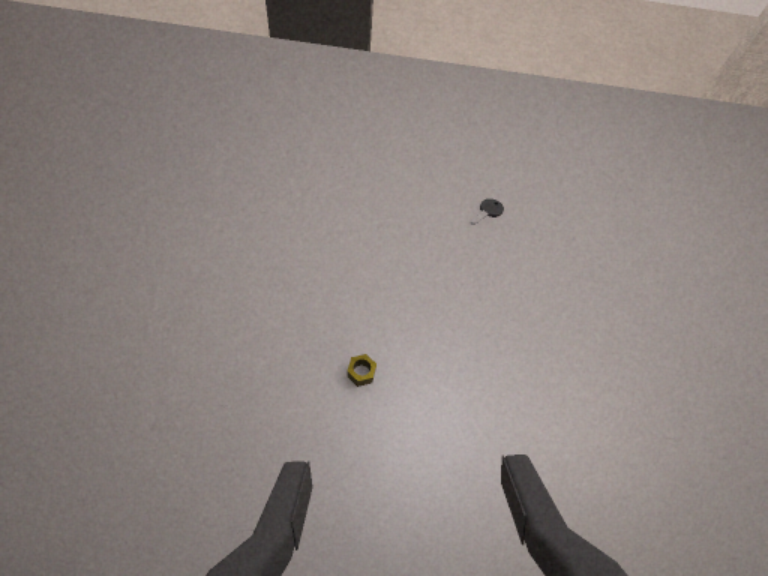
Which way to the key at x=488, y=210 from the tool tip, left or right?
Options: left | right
right
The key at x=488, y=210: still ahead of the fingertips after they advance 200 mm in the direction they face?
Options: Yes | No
Yes
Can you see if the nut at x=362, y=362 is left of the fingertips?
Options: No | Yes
Yes
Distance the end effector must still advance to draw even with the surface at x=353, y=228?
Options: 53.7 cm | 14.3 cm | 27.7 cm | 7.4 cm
27.7 cm
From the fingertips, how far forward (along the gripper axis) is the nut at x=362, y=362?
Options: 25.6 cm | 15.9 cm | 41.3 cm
15.9 cm
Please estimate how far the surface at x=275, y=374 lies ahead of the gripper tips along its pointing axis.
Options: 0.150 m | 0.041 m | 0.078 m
0.150 m
